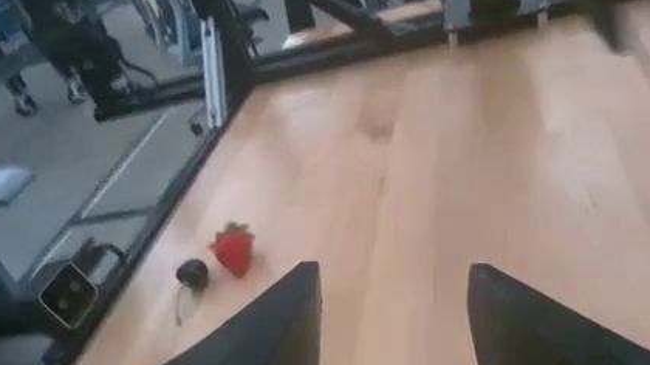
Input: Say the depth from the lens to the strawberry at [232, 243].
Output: approximately 40.8 cm
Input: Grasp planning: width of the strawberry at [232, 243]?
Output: approximately 3.5 cm
